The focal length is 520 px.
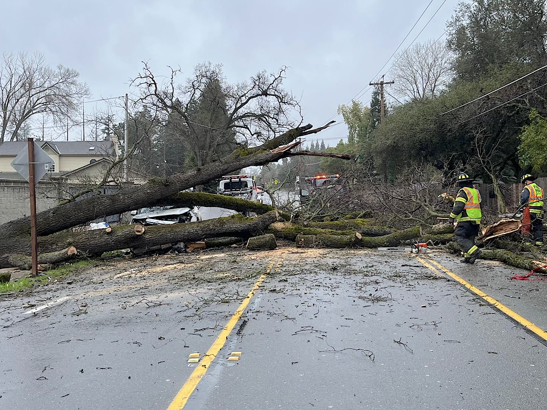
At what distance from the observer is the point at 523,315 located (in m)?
5.99

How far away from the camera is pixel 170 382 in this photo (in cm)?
413

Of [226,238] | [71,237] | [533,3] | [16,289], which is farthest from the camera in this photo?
[533,3]

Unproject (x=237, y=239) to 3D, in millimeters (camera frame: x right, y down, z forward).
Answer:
(-1025, 1002, 14843)

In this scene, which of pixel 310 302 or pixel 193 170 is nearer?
pixel 310 302

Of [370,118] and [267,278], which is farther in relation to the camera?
[370,118]

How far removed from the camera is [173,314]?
655cm

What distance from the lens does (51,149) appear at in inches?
1806

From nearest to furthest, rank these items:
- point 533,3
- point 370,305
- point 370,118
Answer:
point 370,305 < point 533,3 < point 370,118

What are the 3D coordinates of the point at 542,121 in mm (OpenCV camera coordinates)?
(10636, -3311, 20603)

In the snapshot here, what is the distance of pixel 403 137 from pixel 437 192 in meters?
10.6

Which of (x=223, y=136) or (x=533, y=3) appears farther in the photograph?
(x=223, y=136)

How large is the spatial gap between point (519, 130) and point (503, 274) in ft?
63.5

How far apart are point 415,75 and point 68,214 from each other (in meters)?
51.2

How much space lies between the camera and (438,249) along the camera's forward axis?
13368 millimetres

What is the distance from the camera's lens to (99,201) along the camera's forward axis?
41.8 ft

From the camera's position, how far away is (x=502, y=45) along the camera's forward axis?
28.8 meters

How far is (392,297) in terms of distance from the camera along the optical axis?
729 centimetres

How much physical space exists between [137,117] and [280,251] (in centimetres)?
2126

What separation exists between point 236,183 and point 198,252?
10.9 m

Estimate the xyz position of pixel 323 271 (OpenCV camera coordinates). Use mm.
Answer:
(955, 1279, 9933)

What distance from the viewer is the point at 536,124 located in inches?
830

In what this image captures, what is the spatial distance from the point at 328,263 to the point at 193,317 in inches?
202
